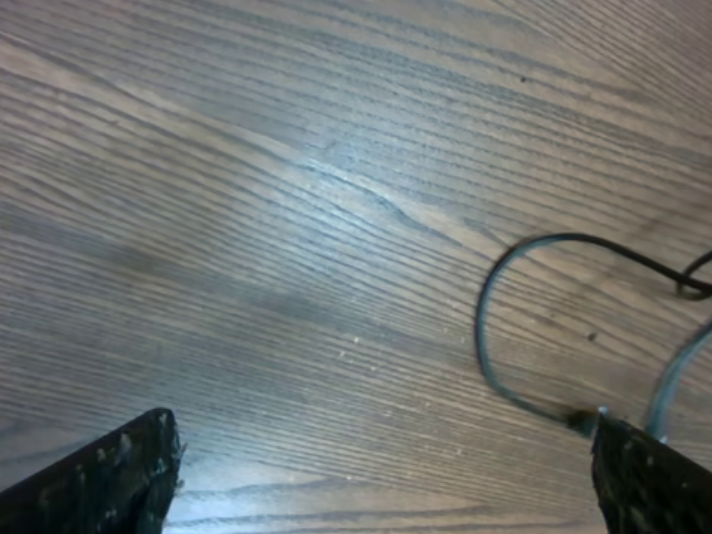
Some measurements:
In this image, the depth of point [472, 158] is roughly 273 mm.
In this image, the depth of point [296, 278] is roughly 257 mm.
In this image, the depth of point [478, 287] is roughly 282 mm.
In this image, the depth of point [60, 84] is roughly 225 mm.
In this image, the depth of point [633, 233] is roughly 305 mm.
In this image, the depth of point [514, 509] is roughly 304 mm.
